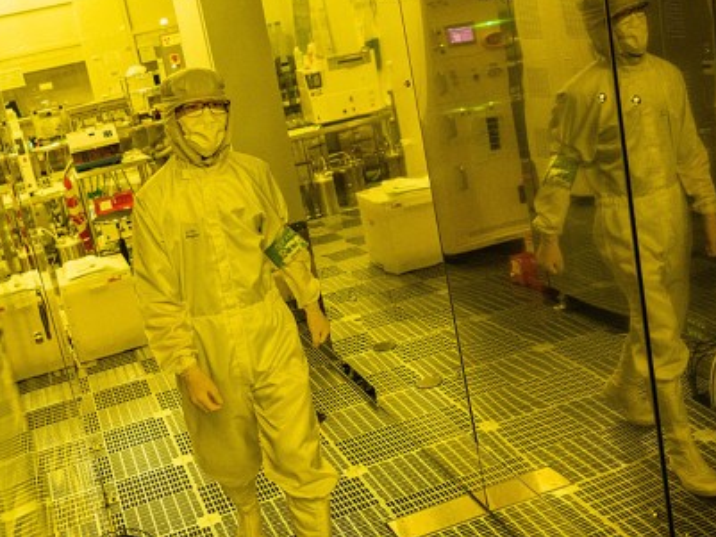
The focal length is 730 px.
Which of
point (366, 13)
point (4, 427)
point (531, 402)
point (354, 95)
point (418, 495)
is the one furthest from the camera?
point (354, 95)

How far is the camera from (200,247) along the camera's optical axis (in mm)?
2451

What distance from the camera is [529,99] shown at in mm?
2228

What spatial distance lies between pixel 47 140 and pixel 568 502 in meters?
5.01

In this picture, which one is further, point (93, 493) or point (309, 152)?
point (309, 152)

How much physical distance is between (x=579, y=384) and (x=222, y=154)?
1373 millimetres

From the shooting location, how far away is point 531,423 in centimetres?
265

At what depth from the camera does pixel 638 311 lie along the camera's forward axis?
6.71 feet

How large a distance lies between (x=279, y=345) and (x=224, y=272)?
0.31 meters

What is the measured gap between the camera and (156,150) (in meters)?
5.44

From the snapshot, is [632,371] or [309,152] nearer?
[632,371]

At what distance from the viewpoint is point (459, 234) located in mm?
2786

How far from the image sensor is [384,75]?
462cm

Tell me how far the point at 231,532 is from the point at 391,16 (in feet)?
7.84

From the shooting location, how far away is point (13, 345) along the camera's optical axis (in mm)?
4549

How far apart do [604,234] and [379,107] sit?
2647 millimetres

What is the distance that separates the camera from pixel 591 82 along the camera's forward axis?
1.97 m

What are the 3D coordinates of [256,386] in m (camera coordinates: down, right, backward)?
(0.39, -0.35, -2.48)

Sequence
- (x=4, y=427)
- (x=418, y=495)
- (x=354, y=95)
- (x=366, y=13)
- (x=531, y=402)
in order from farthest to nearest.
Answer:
(x=354, y=95) → (x=366, y=13) → (x=418, y=495) → (x=531, y=402) → (x=4, y=427)

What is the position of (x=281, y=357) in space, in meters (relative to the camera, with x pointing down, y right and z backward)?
(0.30, -0.26, -2.48)

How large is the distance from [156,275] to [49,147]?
3.65 metres

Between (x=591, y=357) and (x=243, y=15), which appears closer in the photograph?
(x=591, y=357)

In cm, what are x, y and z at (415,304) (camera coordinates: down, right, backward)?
(23, 35, -491)
